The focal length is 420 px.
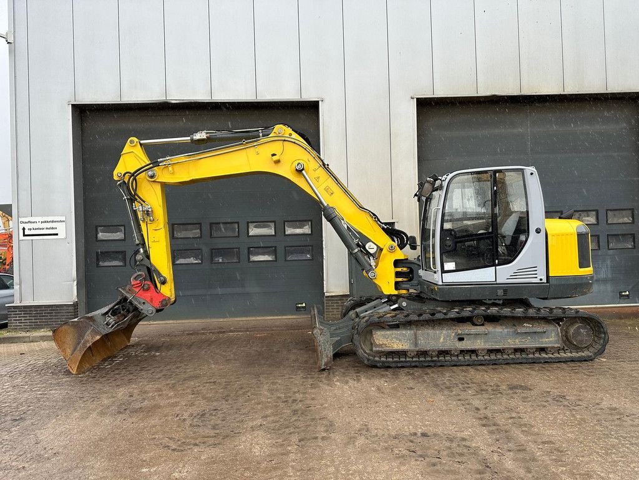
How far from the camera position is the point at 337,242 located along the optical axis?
8836mm

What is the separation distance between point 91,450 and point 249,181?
654 centimetres

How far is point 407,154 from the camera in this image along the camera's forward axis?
8.87 metres

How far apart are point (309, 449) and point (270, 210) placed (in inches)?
254

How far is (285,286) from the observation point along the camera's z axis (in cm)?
934

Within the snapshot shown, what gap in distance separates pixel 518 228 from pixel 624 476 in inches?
121

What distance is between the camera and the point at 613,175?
9383mm

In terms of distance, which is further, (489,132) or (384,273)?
(489,132)

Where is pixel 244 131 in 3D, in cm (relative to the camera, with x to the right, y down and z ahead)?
(-104, -151, 589)

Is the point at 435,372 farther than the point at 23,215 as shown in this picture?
No

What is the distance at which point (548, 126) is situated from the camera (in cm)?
938

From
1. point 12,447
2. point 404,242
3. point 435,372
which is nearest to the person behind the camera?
point 12,447

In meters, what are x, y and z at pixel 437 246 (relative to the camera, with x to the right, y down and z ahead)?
(1.54, 0.09, 5.50)

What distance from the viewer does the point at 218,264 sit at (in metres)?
9.34

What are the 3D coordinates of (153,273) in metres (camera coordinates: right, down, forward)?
(-2.30, 0.46, 5.86)

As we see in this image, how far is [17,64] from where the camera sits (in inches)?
345

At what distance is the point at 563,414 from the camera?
13.0 ft

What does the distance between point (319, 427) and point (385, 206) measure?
18.7 feet

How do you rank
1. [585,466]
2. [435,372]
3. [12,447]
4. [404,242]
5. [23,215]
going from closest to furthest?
1. [585,466]
2. [12,447]
3. [435,372]
4. [404,242]
5. [23,215]

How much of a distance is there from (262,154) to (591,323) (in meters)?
4.91

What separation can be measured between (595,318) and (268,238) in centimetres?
621

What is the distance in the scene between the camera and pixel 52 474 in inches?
127

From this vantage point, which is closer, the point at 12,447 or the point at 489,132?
the point at 12,447
